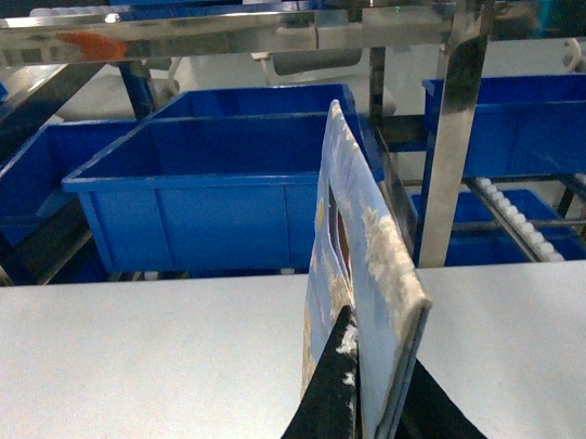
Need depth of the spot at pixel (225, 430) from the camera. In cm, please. 46 cm
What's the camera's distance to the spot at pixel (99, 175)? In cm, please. 74 cm
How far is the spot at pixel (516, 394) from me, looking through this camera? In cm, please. 47 cm
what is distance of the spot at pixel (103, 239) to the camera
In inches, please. 28 in
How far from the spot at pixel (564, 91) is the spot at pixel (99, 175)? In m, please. 1.17 m
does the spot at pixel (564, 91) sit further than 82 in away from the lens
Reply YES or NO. NO
